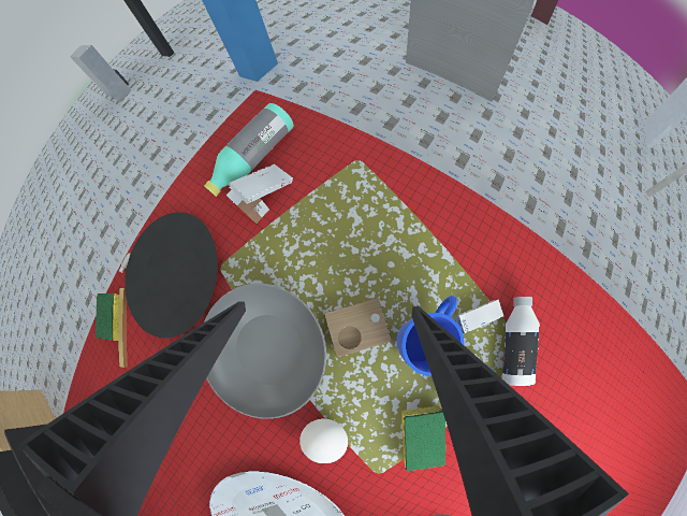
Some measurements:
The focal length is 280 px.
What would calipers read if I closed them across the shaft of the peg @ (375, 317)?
10 mm.

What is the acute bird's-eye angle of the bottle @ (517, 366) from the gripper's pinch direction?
86°.

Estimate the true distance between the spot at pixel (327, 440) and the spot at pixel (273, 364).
140 mm.

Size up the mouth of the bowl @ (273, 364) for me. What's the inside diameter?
188 mm.

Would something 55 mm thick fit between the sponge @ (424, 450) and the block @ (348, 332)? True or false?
True.

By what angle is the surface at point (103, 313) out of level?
0°.

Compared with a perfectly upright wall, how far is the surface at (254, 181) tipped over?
58°.

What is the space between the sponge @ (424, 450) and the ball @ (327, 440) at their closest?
79 mm.

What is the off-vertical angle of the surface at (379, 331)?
90°.

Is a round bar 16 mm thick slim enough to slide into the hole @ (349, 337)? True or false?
True.

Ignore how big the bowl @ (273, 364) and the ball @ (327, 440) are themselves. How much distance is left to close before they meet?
28 mm.

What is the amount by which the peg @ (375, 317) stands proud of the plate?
58 mm.

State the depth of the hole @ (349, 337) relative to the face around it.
9 mm.

